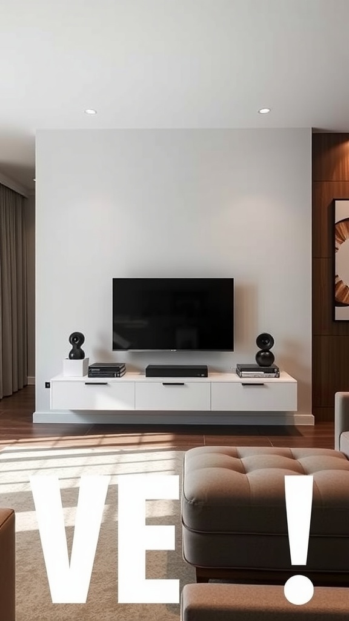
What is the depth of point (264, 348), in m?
4.578
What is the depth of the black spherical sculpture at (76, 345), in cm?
459.8
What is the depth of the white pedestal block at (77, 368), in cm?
452.3
